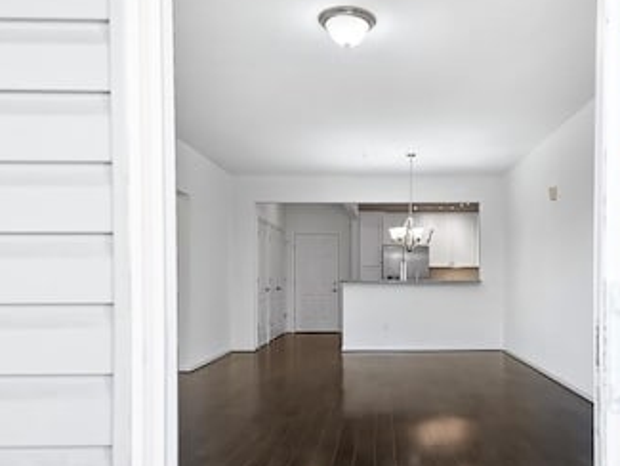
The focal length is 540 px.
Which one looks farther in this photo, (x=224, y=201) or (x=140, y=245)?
(x=224, y=201)

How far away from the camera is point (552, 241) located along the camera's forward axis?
212 inches

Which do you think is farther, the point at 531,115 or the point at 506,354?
the point at 506,354

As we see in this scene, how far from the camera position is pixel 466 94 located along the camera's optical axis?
447 centimetres

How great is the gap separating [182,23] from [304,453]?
2.68 m

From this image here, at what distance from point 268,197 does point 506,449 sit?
5.64m

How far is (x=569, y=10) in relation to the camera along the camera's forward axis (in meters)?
3.01

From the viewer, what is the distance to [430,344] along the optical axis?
7.75 m

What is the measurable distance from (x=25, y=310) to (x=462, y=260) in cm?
979

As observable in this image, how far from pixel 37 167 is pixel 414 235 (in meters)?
7.63

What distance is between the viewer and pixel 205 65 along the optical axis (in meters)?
4.19

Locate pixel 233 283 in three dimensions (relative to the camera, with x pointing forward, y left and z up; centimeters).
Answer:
(794, 103, -75)

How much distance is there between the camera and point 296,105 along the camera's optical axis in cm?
497

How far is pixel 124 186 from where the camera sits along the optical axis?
1056mm

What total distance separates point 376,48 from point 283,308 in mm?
7751

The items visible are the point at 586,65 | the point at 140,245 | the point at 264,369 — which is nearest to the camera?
the point at 140,245

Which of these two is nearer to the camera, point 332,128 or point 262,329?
point 332,128

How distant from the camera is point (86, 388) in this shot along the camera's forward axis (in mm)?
1042

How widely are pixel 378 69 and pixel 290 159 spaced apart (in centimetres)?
313

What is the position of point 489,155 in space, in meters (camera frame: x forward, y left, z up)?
(6.52, -2.23, 0.94)

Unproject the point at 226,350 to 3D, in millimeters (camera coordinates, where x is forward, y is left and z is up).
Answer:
(7735, 1127, -1672)

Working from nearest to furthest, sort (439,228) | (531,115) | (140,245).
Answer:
(140,245), (531,115), (439,228)

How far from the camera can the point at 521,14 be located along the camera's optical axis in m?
3.10
